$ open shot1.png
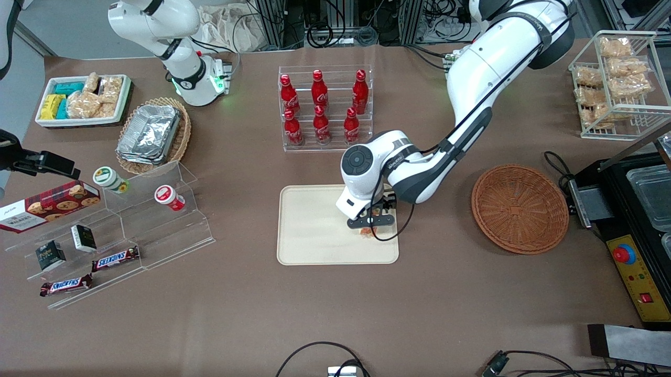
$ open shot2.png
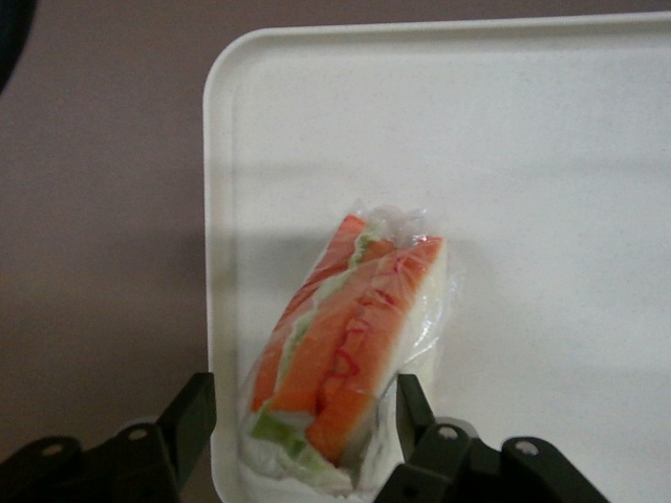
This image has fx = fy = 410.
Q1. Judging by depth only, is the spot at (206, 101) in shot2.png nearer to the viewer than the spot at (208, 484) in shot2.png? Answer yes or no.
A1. Yes

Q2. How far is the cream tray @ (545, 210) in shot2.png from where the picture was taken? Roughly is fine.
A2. 191 mm

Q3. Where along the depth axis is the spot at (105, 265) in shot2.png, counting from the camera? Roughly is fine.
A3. 239 mm

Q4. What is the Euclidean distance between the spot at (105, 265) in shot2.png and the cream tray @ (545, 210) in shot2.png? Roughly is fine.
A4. 242 mm

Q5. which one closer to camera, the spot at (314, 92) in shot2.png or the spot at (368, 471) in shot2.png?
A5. The spot at (368, 471) in shot2.png

